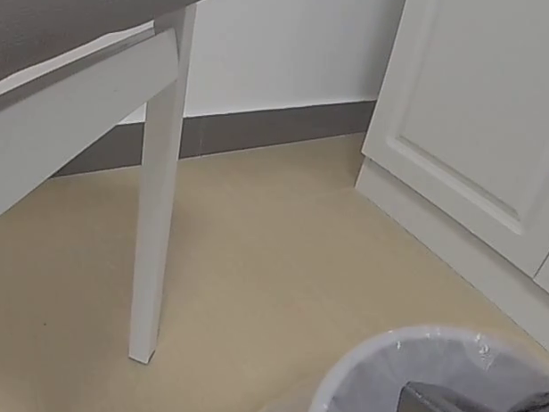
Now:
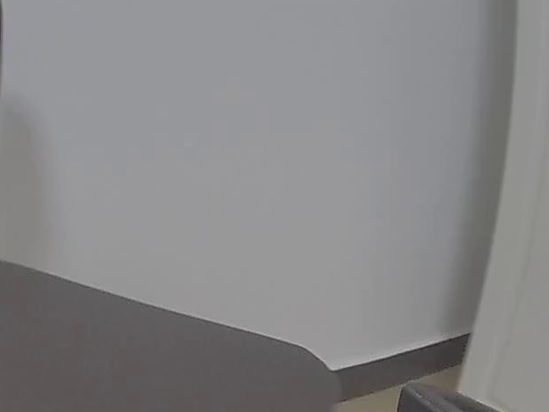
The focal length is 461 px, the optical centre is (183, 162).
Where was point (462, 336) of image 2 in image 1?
[369, 102]
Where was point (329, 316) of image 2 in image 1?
[243, 56]
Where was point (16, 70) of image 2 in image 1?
out of view
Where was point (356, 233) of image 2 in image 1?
out of view
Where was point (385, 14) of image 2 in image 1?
out of view
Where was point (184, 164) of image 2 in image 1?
out of view
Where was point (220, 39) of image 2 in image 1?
out of view
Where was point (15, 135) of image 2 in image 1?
out of view
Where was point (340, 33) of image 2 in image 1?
out of view
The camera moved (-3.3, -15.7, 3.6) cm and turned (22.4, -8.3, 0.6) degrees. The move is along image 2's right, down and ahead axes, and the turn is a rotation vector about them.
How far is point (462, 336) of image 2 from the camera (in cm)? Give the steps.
Same point in image 1: (369, 102)
Lens distortion: too large to triangulate
Depth ~ 100.3 cm
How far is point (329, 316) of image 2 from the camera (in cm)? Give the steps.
Same point in image 1: (243, 56)
Lens distortion: too large to triangulate
Depth ~ 84.5 cm
